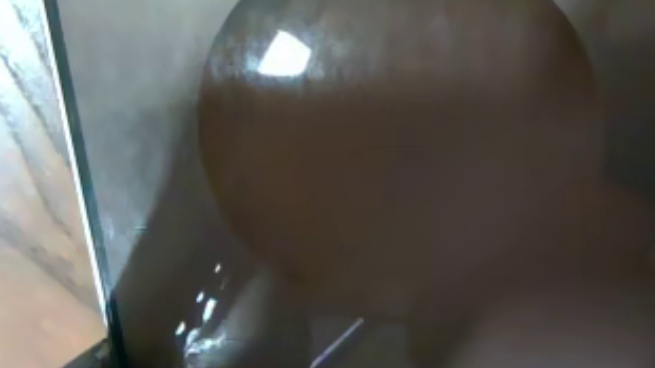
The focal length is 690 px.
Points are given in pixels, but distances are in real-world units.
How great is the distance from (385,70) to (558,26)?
0.77 inches

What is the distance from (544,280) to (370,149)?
0.03 m

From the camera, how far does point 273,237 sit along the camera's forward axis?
84 mm

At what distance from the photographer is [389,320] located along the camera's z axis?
0.278ft

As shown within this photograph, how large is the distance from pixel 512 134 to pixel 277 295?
1.36 inches

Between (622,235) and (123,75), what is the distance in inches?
2.36

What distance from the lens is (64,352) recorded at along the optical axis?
0.736 feet

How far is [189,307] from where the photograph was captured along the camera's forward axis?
3.53 inches

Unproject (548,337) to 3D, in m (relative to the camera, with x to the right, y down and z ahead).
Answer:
(0.027, 0.019, 0.081)

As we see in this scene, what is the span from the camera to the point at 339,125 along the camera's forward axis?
3.01 inches

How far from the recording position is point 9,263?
0.20 meters

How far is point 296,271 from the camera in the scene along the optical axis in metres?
0.09

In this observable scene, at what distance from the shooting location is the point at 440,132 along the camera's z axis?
0.246 ft

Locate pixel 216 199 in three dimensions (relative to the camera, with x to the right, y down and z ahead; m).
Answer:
(-0.012, 0.002, 0.084)

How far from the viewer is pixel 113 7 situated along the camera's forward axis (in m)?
0.08

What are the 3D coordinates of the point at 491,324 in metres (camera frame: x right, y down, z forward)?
(0.020, 0.017, 0.082)

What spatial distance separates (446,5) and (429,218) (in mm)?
24

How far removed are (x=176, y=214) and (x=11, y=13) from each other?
9.9 centimetres
